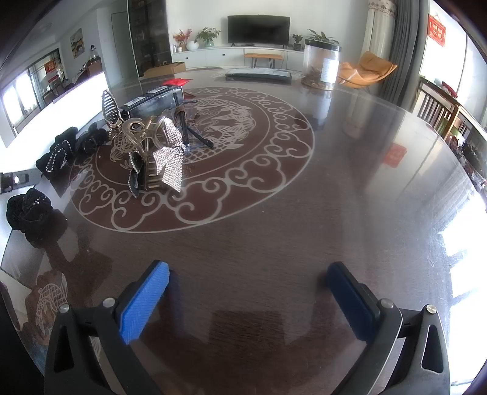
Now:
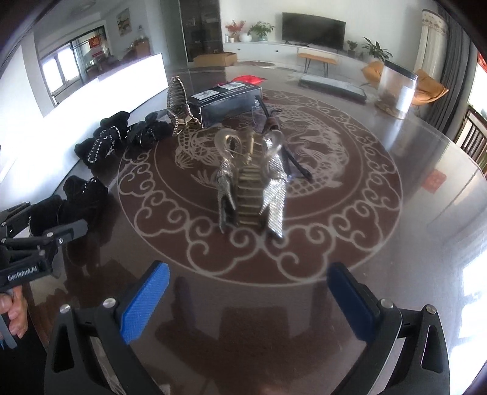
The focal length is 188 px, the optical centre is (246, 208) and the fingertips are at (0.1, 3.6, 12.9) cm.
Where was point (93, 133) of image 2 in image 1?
[50, 148]
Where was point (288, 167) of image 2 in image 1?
[187, 139]
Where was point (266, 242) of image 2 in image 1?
[168, 198]
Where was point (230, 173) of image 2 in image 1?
[140, 152]
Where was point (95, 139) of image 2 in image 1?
[51, 153]
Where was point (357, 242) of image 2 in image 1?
[255, 186]
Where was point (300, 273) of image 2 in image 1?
[195, 217]
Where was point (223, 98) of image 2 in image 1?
[147, 101]
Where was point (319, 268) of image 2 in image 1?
[213, 212]
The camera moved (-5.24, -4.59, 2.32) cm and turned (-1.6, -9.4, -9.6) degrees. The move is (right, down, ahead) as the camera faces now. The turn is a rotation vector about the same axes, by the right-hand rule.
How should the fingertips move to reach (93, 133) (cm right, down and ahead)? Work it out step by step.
In image 1: (50, 148)
Lens distortion: too large to triangulate
Estimated depth ≈ 18.2 cm
Right of the camera ≈ -21.5 cm
Down from the camera ≈ -10.6 cm
Offset = (right, down, depth) - fingertips = (-21.5, -10.6, 18.2) - (0.1, 3.6, 12.9) = (-21.6, -14.2, 5.3) cm
Would closing now pinch that exact spot? no
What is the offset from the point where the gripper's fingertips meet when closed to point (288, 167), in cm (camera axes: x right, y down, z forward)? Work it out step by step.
In image 1: (187, 139)
Lens distortion: too large to triangulate
Estimated depth ≈ 16.0 cm
Right of the camera ≈ 3.7 cm
Down from the camera ≈ -3.6 cm
Offset = (right, down, depth) - fingertips = (3.7, -3.6, 16.0) - (0.1, 3.6, 12.9) = (3.6, -7.2, 3.1) cm
Would closing now pinch that exact spot? no
